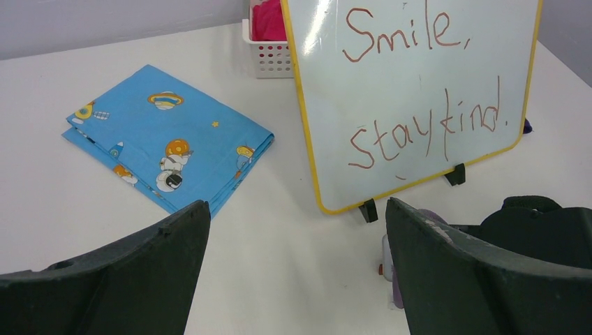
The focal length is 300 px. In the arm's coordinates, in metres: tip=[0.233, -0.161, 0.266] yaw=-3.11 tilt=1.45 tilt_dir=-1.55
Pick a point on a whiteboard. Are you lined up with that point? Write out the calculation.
Whiteboard: pixel (391, 91)
Spot straight below the gripper: (289, 296)
Gap right in the image ≈ 0.116 m
Gap up in the image ≈ 0.201 m
Image right, in the arm's axes = (cos(yaw), sin(yaw)) = (cos(-3.11), sin(-3.11)) = (-1.000, -0.032)
Image up, in the arm's axes = (-sin(yaw), cos(yaw)) = (0.032, -1.000)
Move = gap right × image right + gap up × image up = 0.116 × (-1.000, -0.032) + 0.201 × (0.032, -1.000) = (-0.110, -0.205) m
New position = tip + move = (0.233, -0.161) + (-0.110, -0.205) = (0.123, -0.366) m
Length of the move = √((-0.110)² + (-0.205)²) = 0.233 m
Lined up (within 0.02 m)? 0.233 ≥ 0.02, so no
